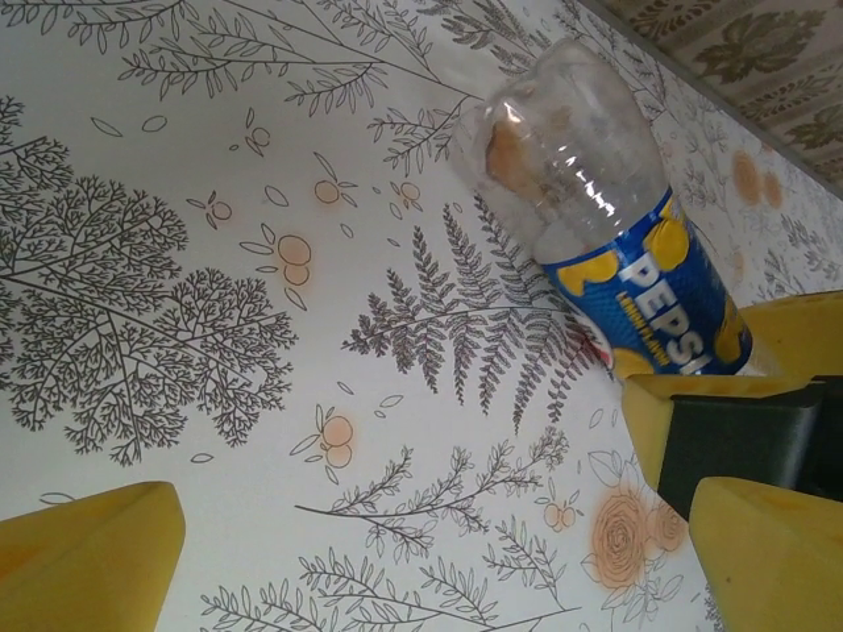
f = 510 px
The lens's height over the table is 16 cm.
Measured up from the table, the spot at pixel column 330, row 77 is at 0 cm.
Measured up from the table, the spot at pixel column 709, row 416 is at 8 cm.
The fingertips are 8 cm off the table.
